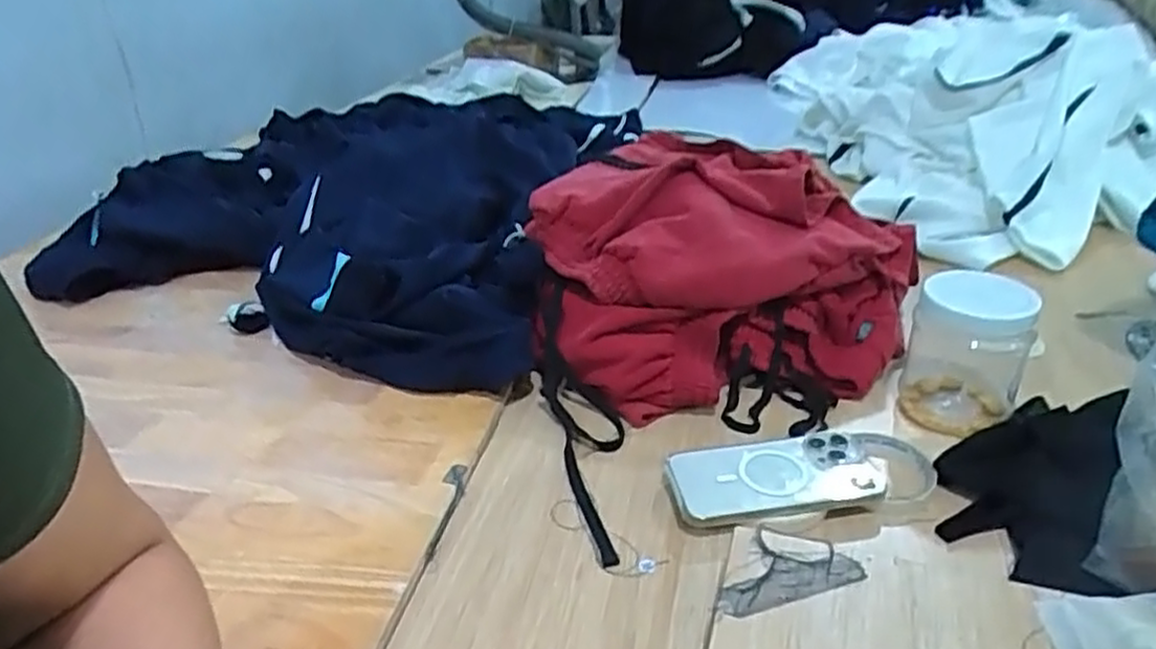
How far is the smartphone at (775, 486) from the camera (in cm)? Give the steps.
Opposite edges: (672, 498), (883, 465)
Real span across the view ≈ 17.2 cm
Span in pixels = √((883 − 672)² + (498 − 465)²) = 214 px
Focal length ≈ 760 px
Distance from the camera = focal length × real span ÷ span in pixels = 760 × 17.2 ÷ 214 = 61.1 cm
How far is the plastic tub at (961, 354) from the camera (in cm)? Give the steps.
Opposite edges: (989, 272), (948, 435)
Real span across the view ≈ 15.2 cm
Span in pixels = √((989 − 948)² + (435 − 272)²) = 168 px
Distance from the camera = focal length × real span ÷ span in pixels = 760 × 15.2 ÷ 168 = 68.8 cm
